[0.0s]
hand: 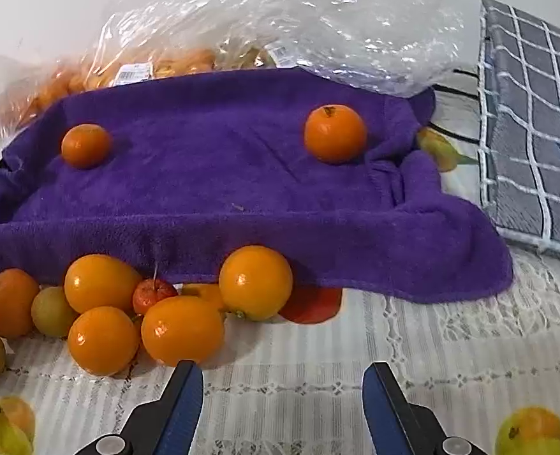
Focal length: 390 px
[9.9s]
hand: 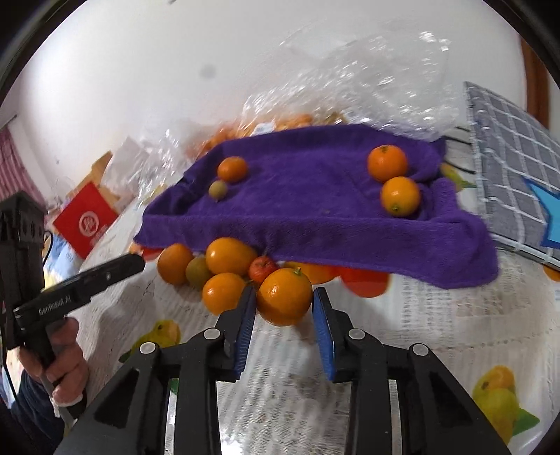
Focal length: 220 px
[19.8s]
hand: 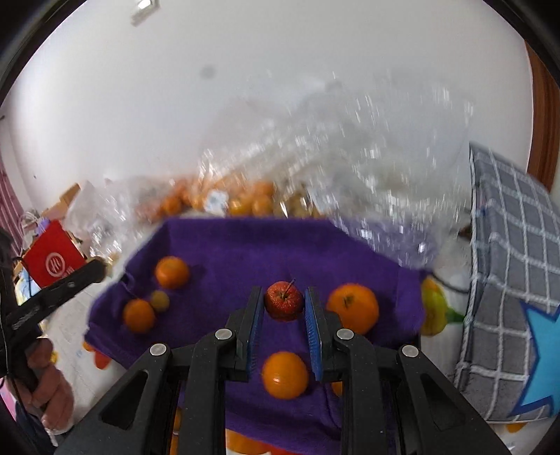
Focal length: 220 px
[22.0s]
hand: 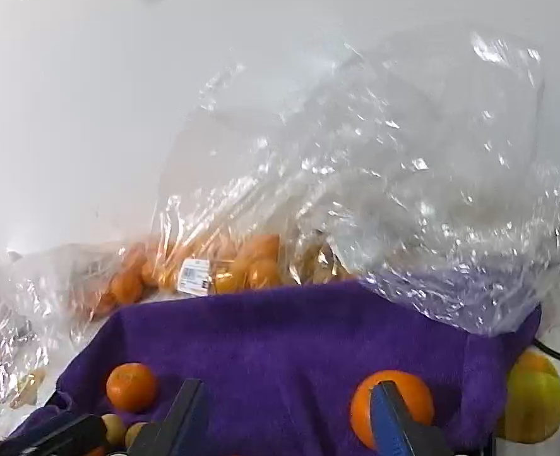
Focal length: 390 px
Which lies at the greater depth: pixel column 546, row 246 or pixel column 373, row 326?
Pixel column 373, row 326
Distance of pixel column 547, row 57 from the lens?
11.8 inches
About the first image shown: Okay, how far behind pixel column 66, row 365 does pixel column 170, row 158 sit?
4.9 inches
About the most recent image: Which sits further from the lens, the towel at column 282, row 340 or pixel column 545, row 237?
The towel at column 282, row 340
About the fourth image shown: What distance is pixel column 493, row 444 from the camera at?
4.9 inches
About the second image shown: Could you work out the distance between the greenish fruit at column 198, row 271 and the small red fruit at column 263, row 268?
2.3 inches
